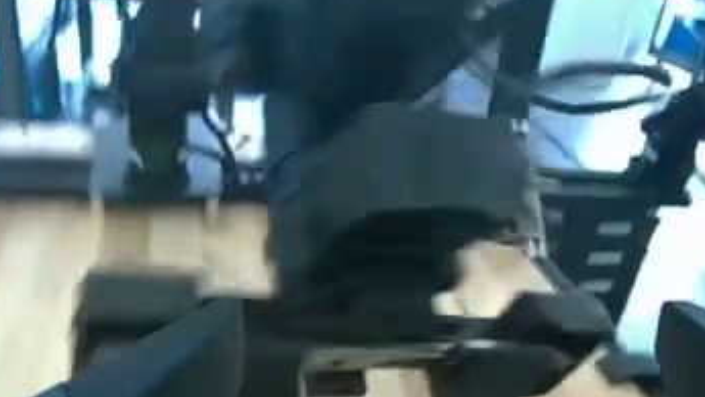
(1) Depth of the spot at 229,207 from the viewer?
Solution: 27.8 in.
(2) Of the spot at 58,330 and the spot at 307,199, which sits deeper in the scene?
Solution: The spot at 58,330.
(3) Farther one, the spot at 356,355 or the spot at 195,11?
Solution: The spot at 195,11.
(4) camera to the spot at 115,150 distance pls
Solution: 28.3 in.
